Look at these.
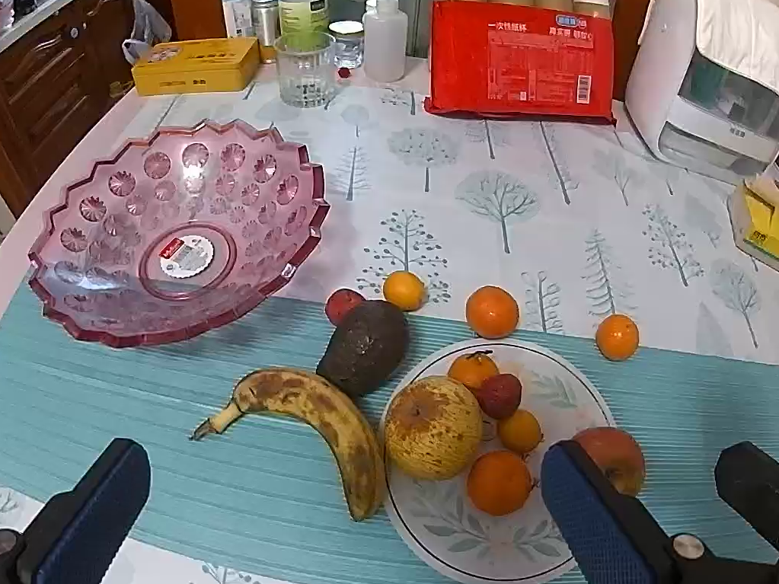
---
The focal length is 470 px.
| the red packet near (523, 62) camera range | 52 centimetres |
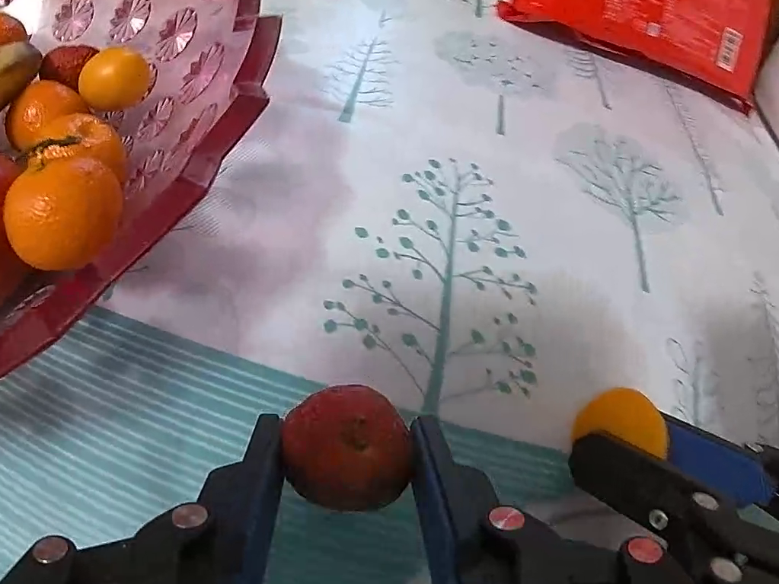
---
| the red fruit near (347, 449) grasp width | 3 centimetres |
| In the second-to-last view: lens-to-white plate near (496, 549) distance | 29 centimetres |
